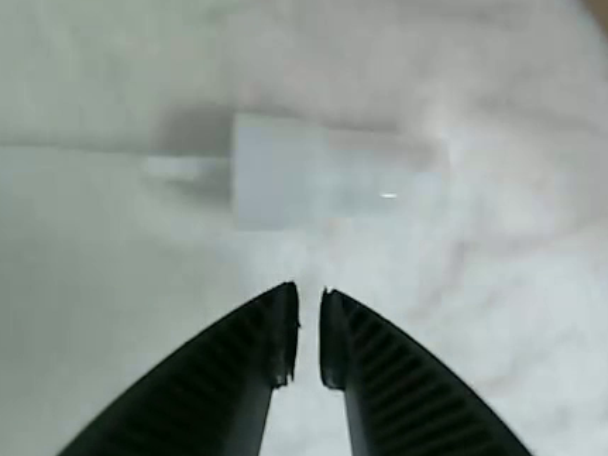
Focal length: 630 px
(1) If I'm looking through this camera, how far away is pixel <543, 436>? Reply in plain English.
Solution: That's 15.7 cm.
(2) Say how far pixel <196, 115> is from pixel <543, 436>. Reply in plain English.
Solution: I'd say 11.5 cm.
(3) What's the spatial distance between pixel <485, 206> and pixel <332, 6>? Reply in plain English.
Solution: About 5.7 cm, straight-line.
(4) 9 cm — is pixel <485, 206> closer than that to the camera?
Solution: No.
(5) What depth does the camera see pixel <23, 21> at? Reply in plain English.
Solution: The depth is 14.0 cm.
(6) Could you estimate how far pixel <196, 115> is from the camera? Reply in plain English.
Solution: It's 14.3 cm away.
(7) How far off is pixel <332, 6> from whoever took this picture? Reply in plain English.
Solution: About 13.8 cm from the camera.
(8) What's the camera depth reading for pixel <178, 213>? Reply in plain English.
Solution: About 14.9 cm from the camera.
